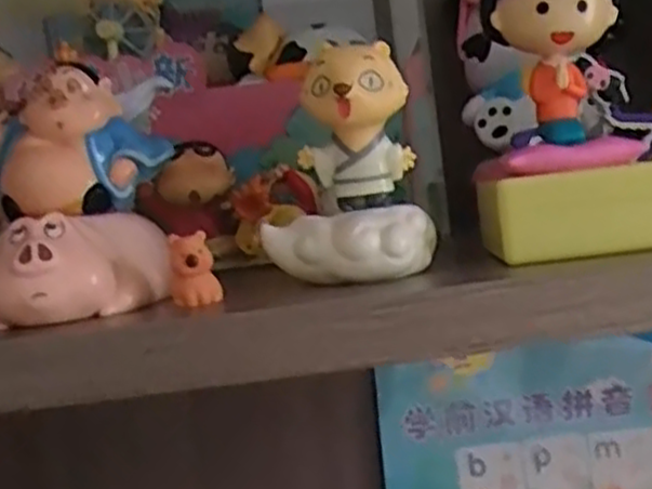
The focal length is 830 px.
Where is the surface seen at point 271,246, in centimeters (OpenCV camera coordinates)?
(-1.6, 0.0, 24.3)

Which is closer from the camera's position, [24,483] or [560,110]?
[560,110]

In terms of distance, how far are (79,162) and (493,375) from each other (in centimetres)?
30.6

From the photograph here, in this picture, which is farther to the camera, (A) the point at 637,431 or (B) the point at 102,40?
(A) the point at 637,431

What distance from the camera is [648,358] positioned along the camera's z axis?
0.482 meters

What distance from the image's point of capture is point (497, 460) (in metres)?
0.490

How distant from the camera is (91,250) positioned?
239 millimetres

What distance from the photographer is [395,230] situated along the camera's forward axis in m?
0.235

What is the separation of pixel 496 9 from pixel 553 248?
76 millimetres

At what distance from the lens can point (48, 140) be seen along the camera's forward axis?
0.250 metres

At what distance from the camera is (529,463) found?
489 mm

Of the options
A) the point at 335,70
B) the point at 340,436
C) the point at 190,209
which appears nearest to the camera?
the point at 335,70

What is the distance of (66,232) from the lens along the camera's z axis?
0.782ft

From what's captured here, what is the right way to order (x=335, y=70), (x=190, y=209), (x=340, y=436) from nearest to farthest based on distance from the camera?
(x=335, y=70)
(x=190, y=209)
(x=340, y=436)

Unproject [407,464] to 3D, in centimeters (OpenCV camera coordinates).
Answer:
(4.8, 13.0, 48.9)

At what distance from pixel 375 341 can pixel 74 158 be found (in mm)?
111

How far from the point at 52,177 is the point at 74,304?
0.149 ft

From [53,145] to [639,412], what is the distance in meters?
0.382

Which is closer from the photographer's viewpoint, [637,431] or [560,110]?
[560,110]

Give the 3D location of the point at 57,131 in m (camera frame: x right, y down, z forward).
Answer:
(-0.079, -0.033, 0.250)

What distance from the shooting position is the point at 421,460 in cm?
49.0

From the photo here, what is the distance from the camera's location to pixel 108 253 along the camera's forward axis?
243mm
